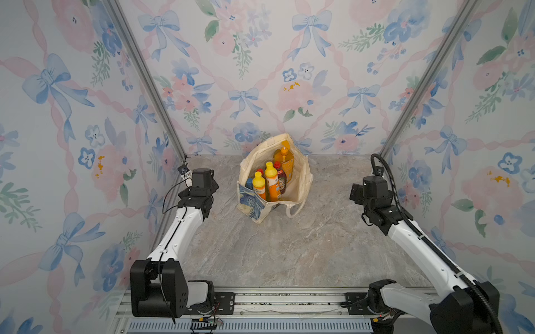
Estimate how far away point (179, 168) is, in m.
0.73
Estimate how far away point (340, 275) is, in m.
0.82
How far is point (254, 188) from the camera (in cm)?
87.2
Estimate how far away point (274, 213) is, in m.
1.00
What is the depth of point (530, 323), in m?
0.55
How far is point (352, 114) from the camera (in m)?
1.06
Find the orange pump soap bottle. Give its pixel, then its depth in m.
(285, 158), 1.000 m
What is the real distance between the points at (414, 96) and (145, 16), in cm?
114.7
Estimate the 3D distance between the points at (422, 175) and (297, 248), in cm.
66.2
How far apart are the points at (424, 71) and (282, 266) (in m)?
1.02
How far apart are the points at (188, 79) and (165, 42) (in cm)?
15.4
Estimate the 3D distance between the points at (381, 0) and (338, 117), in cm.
46.5
